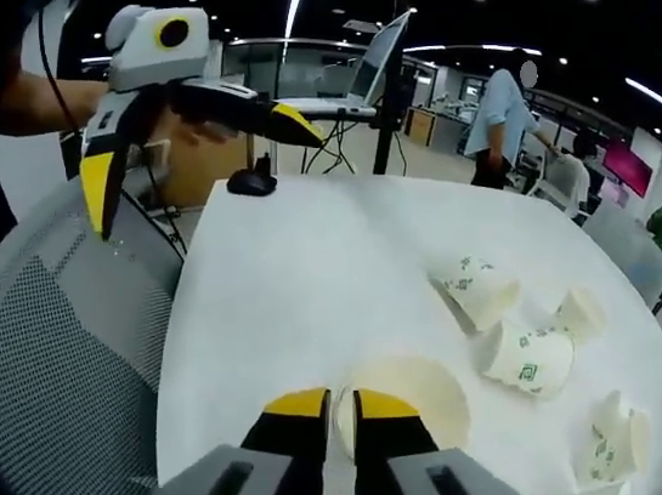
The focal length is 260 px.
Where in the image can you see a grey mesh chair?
[58, 356]

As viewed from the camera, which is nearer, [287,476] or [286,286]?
[287,476]

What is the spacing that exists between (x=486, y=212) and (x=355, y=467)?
1.880ft

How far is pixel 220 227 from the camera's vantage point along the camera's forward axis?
0.36 meters

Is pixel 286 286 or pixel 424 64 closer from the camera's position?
pixel 286 286

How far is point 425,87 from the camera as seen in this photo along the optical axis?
510.9 cm

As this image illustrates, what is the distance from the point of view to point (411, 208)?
46.8 centimetres

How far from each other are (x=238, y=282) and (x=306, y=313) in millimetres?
89

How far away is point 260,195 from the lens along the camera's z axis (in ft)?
1.46

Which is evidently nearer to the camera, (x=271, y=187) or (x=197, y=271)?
(x=197, y=271)

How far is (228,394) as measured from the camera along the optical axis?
0.17m

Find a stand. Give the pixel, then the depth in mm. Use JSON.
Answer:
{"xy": [385, 130], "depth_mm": 623}

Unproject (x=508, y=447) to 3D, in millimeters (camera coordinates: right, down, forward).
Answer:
(157, 173, 131)

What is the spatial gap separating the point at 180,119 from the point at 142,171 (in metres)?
1.81

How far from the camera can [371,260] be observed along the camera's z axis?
0.33 m

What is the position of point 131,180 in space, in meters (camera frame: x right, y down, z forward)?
(-1.388, -0.502, 1.347)

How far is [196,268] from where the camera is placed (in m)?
0.28

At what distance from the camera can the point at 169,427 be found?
13.4cm

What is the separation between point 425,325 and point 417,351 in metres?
0.04
